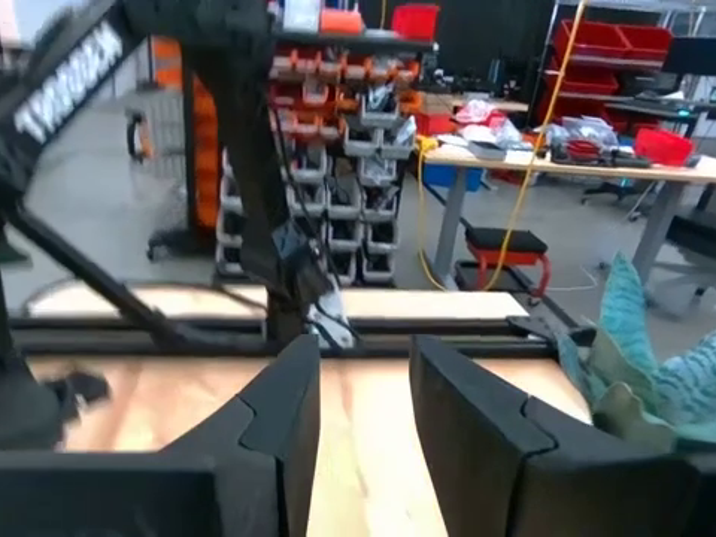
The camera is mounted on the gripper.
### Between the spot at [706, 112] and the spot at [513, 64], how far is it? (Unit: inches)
60.2 in

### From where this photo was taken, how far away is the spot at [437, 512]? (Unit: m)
0.428 m

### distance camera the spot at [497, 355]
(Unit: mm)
652 mm

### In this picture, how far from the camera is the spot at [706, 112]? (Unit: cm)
391.9 cm

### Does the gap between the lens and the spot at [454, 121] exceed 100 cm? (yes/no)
yes

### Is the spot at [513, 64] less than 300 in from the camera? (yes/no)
yes

